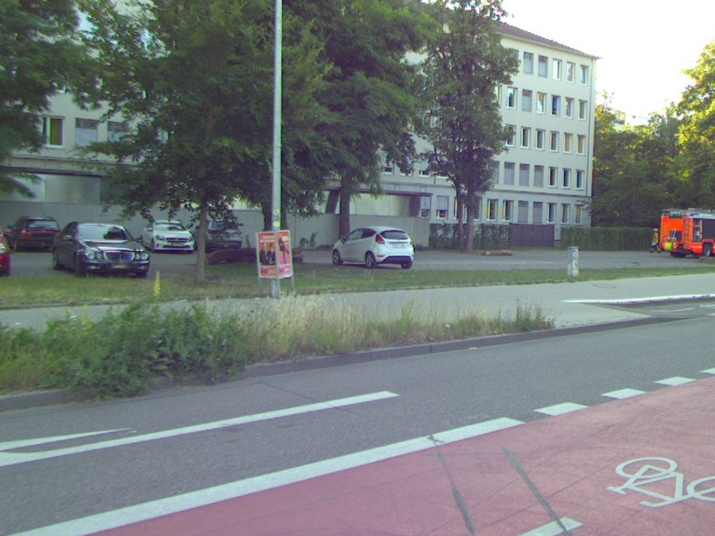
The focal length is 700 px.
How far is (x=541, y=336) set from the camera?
34.8ft

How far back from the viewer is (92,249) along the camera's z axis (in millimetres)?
18448

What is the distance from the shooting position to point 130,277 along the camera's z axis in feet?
58.2

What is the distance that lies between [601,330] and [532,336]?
1.50 metres

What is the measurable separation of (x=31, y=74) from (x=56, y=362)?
25187 millimetres

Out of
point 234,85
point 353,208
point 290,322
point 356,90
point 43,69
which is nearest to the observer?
point 290,322

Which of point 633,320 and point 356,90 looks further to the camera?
point 356,90

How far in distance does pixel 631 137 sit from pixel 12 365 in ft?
251

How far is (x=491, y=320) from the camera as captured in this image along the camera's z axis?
1083cm

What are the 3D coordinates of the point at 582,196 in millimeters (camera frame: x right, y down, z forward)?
(21358, -6506, 64447)

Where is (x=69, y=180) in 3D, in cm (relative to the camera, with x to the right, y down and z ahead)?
(-1375, -406, 3448)

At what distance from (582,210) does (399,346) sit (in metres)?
60.1

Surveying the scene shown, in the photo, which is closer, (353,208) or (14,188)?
(14,188)

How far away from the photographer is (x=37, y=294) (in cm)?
1226

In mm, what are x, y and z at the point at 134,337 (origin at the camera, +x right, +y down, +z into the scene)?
(-2221, 666, 7237)

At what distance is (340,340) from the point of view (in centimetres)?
879

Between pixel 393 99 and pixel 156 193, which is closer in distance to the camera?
pixel 156 193

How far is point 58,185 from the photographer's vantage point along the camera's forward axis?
34.3 meters

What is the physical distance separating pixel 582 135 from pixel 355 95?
158 feet

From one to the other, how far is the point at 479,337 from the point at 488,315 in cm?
76

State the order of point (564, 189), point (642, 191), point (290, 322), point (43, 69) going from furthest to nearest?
1. point (564, 189)
2. point (642, 191)
3. point (43, 69)
4. point (290, 322)

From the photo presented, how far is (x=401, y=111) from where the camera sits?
74.7ft

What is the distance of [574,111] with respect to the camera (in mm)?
63508
